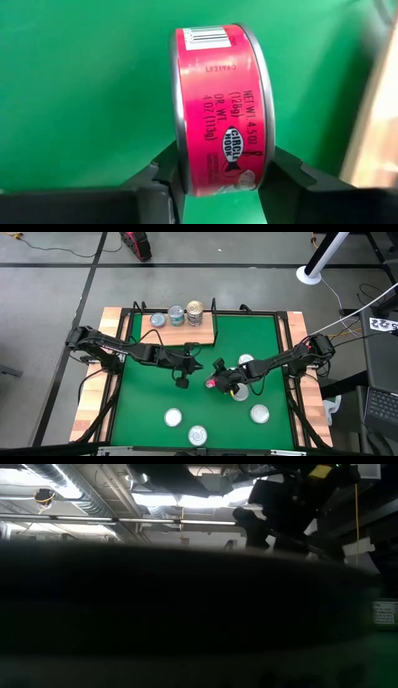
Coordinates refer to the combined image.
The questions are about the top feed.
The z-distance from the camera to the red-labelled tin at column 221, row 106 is 7.0 centimetres.
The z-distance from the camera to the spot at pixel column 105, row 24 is 13.7 centimetres.
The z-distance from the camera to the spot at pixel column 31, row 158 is 11.7 centimetres.
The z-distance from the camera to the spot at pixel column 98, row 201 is 3.6 centimetres.
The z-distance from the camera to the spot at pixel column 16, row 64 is 11.4 centimetres.
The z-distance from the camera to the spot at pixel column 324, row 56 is 27.5 centimetres.
